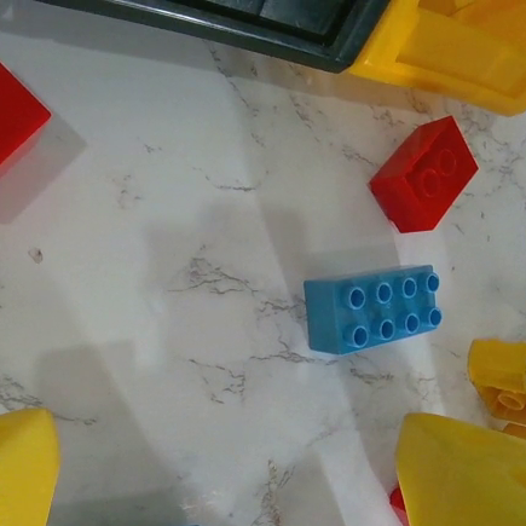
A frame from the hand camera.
If the gripper's shell got scuffed by the blue eight-stud brick located at column 374, row 307, which side, right or left in the camera's view, would the scuff most likely be on?
Right.

Which way should the camera pan to bring the small red brick located at column 423, row 172 to the middle of the frame: right or left?
Right.

